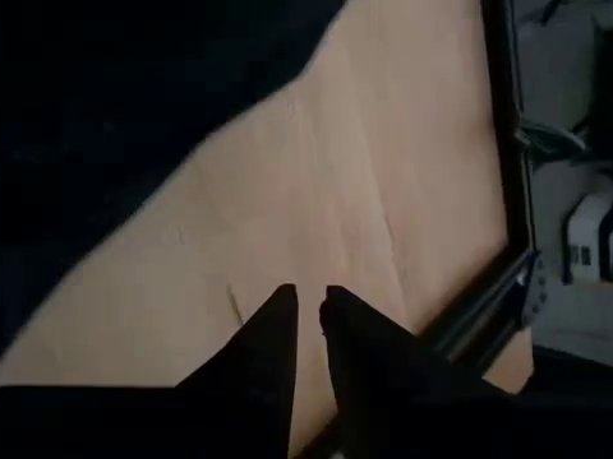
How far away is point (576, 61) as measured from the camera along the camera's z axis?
2.84 metres

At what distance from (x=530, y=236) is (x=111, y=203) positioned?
0.40m

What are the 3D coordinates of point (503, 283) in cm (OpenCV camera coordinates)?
(18.3, 5.1, 40.3)

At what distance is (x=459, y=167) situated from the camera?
0.34m

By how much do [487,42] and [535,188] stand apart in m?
0.15

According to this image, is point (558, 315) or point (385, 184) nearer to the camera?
point (385, 184)

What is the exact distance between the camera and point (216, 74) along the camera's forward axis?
0.20 meters

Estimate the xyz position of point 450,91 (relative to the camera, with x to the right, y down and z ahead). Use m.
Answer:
(0.108, -0.105, 0.324)

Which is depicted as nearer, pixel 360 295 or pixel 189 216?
pixel 189 216

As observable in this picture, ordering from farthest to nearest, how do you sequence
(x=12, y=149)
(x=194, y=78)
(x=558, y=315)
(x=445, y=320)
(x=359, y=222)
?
1. (x=558, y=315)
2. (x=445, y=320)
3. (x=359, y=222)
4. (x=194, y=78)
5. (x=12, y=149)

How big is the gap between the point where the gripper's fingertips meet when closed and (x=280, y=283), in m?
0.12

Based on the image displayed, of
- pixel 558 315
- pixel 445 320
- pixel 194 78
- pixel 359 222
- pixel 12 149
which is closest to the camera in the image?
pixel 12 149

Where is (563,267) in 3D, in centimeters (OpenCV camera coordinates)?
(181.1, 26.7, 307.4)

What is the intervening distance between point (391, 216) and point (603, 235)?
3259mm

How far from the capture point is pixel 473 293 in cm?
37.7

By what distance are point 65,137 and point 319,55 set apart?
14.5 cm

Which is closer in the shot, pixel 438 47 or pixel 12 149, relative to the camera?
pixel 12 149

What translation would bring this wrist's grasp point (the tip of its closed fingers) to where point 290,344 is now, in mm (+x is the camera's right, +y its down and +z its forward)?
(-4, 3, -30)

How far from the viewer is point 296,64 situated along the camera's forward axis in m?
0.23

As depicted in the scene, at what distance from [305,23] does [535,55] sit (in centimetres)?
269.8

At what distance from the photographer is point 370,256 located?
0.28 meters

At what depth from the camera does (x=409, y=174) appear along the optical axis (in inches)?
11.81

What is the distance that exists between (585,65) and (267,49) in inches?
136.29

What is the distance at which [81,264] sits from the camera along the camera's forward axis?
0.16 meters

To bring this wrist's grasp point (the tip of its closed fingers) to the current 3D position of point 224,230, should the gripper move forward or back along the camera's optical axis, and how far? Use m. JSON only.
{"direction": "forward", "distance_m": 0.095}

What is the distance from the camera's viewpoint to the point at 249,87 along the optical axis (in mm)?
208

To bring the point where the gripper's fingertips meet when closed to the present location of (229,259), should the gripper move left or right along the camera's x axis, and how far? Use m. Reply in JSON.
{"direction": "left", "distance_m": 0.040}
